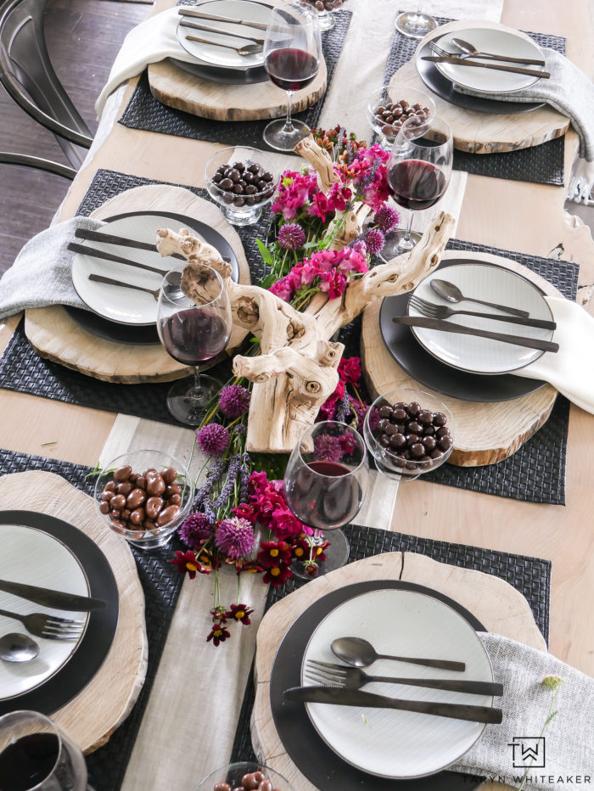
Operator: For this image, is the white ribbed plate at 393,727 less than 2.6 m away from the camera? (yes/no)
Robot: yes
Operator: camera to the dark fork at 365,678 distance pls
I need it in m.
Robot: about 1.16 m
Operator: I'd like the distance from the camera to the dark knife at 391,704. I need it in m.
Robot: about 1.14 m
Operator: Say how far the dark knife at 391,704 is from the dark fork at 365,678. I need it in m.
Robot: about 0.04 m
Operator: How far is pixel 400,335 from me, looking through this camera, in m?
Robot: about 1.49 m
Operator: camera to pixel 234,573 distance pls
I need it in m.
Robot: about 1.31 m
